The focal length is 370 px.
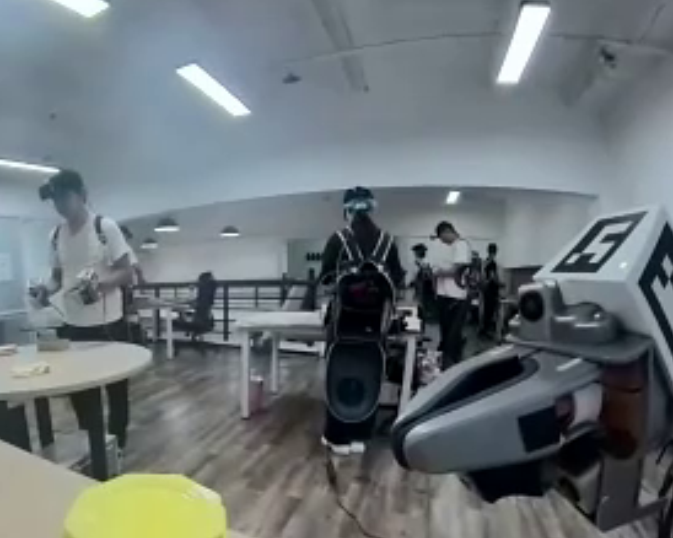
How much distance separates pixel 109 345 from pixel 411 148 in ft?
15.367

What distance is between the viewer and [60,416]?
2.172 metres

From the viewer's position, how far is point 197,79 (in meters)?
3.197

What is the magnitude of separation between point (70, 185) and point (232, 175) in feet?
12.580

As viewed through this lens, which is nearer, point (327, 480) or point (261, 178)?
point (327, 480)

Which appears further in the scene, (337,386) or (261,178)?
(261,178)

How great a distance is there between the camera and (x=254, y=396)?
280.4cm

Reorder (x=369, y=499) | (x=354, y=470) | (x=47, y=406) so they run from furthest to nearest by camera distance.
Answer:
(x=354, y=470) → (x=369, y=499) → (x=47, y=406)

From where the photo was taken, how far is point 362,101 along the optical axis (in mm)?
5224

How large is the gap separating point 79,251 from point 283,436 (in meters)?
1.801

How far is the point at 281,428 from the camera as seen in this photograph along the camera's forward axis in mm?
2538

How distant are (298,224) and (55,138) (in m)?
4.127

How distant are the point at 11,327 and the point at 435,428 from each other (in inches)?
233.52

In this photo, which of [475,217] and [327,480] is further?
[475,217]

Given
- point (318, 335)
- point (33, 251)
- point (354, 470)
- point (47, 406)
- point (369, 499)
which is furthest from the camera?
point (33, 251)

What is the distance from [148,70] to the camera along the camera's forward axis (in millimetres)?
4101

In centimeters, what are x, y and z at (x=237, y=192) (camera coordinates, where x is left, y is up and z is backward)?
(135.4, 113.6, -542.6)

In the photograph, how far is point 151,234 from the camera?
604.2 centimetres

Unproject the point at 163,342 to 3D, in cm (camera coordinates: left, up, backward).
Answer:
(254.7, -104.9, -514.0)

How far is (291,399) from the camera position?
3240 millimetres

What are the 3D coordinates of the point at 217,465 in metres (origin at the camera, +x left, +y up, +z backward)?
(0.615, -1.119, -1.863)

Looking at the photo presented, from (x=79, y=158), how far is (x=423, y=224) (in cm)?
557.3

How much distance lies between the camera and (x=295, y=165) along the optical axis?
5365mm
